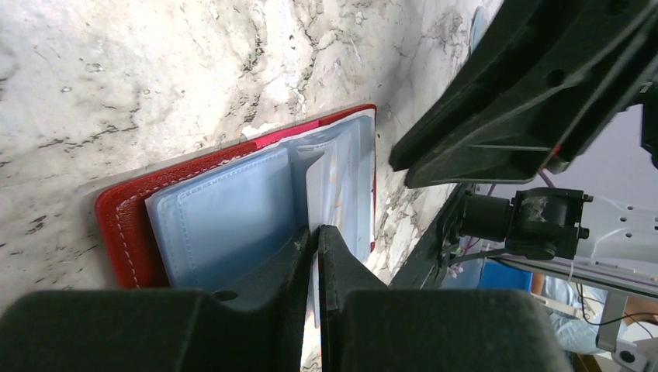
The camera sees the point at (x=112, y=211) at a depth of 9.0 cm.
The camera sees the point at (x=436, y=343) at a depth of 3.0 cm.
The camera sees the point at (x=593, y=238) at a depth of 37.5 cm.
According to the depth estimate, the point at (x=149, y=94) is 9.7 cm from the camera.
